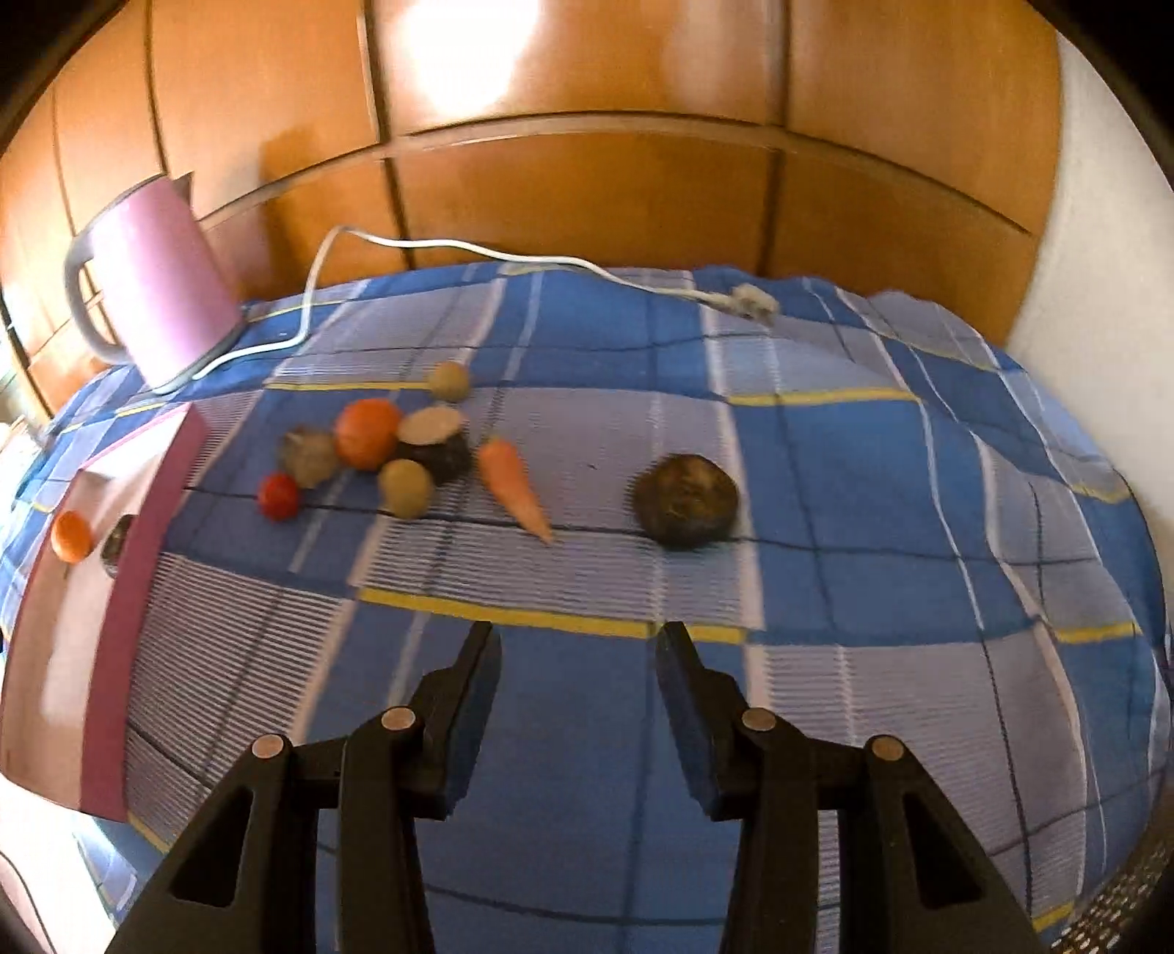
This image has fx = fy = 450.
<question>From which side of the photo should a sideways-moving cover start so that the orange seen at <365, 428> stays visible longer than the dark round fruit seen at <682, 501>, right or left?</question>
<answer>Right</answer>
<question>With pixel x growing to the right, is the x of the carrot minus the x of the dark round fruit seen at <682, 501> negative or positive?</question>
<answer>Negative</answer>
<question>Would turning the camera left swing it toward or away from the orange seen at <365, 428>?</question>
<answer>Toward</answer>
